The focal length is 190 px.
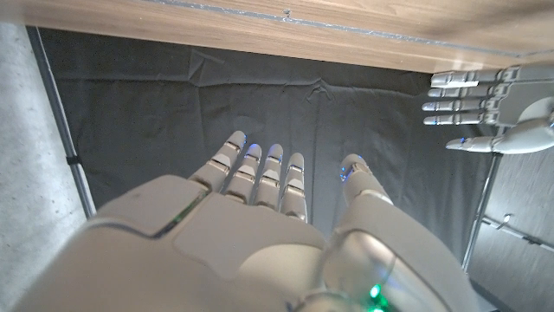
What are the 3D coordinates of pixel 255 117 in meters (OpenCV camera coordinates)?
(-0.082, -0.141, 0.645)

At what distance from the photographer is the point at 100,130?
1.915ft

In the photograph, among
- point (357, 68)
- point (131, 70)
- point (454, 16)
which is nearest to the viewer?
point (454, 16)

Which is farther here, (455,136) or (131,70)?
(455,136)

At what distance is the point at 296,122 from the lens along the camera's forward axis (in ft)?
2.205

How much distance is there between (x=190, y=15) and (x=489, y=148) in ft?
1.911

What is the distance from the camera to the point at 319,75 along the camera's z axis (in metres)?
0.649

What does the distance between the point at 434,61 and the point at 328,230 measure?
2.122ft

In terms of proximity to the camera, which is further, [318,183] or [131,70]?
[318,183]

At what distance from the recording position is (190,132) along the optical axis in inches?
24.60

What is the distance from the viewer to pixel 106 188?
0.624m

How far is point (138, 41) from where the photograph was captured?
1.783 feet

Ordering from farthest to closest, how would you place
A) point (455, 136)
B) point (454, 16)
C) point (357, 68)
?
point (455, 136), point (357, 68), point (454, 16)

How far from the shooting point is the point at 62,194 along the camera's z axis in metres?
0.572

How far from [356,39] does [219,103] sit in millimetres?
418

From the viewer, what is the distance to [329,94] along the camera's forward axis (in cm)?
67.0

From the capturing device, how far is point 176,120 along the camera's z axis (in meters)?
0.610

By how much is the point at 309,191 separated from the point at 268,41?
19.17 inches

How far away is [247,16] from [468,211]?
1190mm

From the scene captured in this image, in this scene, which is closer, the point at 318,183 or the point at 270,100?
the point at 270,100

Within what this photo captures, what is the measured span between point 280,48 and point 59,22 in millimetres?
515

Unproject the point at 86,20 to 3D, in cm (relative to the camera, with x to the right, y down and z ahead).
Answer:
(-42.3, -28.7, 41.9)

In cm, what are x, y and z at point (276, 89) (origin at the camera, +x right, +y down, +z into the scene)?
(-1.3, -22.3, 63.5)
